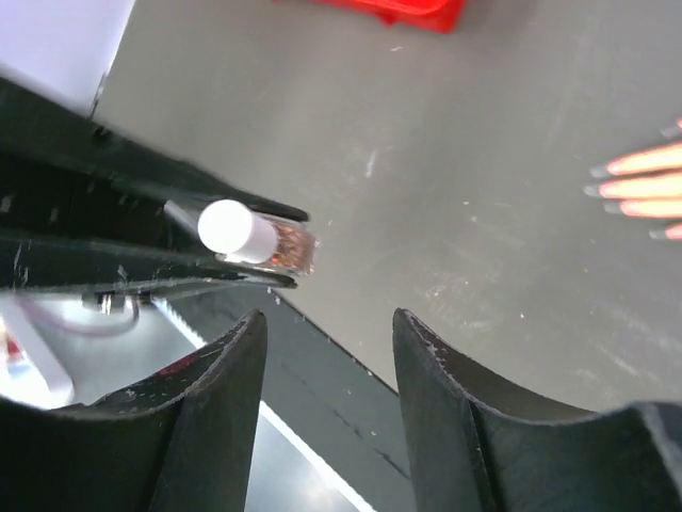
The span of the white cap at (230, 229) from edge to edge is 0.6 inches.
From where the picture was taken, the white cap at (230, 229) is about 4.7 inches away.
